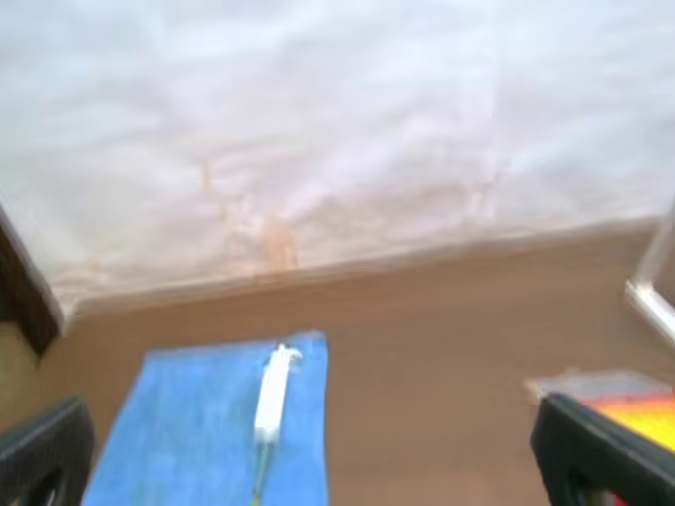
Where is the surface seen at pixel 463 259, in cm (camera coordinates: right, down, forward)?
(21.8, 1.1, 81.8)

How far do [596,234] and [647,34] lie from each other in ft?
1.020

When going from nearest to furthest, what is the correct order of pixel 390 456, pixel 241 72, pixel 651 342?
pixel 390 456
pixel 651 342
pixel 241 72

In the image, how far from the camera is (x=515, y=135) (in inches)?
29.76

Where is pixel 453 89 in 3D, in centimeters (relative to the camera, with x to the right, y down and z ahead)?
(17.7, -25.2, 71.6)

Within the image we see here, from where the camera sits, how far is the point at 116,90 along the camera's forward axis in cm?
69.1

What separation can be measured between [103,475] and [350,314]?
41.1cm

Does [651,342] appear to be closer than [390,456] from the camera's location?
No

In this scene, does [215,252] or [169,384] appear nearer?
[169,384]

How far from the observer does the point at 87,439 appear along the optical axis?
0.308 feet

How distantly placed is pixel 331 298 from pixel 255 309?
133 mm

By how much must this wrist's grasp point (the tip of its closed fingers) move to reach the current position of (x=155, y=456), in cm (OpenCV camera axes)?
(-22.3, 22.1, 46.1)

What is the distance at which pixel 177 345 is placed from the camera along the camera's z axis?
2.407 feet

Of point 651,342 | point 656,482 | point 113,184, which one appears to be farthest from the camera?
point 113,184

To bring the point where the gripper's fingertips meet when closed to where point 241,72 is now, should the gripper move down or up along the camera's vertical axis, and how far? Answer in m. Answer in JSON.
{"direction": "up", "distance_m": 0.313}

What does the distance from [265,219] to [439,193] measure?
12.11 inches

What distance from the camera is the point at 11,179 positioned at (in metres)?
0.754

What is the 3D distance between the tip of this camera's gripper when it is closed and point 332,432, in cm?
50.1

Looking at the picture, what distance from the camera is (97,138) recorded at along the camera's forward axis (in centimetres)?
72.6

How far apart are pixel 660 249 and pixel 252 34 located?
62.8 centimetres

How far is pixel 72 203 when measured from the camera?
78.0 cm

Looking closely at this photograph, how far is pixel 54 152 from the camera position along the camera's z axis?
2.404ft

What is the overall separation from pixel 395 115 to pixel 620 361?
0.461 metres

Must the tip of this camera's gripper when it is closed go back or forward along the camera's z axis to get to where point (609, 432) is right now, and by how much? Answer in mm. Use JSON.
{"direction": "back", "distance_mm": 21}

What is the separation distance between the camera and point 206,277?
86.8 cm

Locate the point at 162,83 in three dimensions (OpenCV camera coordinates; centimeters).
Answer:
(-27.3, -26.4, 69.0)

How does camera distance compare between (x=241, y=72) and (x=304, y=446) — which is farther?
(x=241, y=72)
